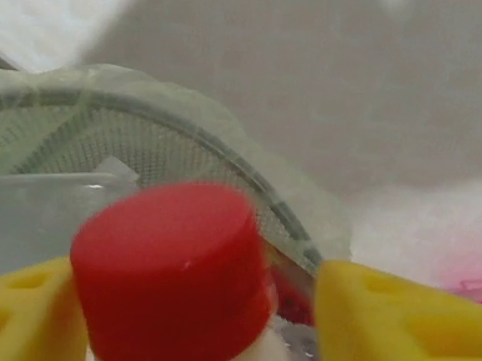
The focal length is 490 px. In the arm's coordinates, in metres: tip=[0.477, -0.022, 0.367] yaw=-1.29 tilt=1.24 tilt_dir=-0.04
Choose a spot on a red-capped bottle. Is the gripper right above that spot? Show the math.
Red-capped bottle: pixel (162, 271)
Going straight down, the gripper lands at: (204, 283)
Gap right in the picture: about -0.017 m
Gap up in the picture: about -0.004 m
Picture right, in the arm's axes = (cos(yaw), sin(yaw)) = (cos(-1.29), sin(-1.29)) = (0.277, -0.961)
Picture up, in the arm's axes = (-sin(yaw), cos(yaw)) = (0.961, 0.277)
Move = gap right * picture right + gap up * picture up = -0.017 * (0.277, -0.961) + (-0.004) * (0.961, 0.277) = (-0.009, 0.015) m
Target = tip + move = (0.477, -0.022) + (-0.009, 0.015) = (0.468, -0.007) m
Length of the move = sqrt((-0.009)^2 + 0.015^2) = 0.017 m
Lined up (within 0.02 m)? 0.017 < 0.02, so yes
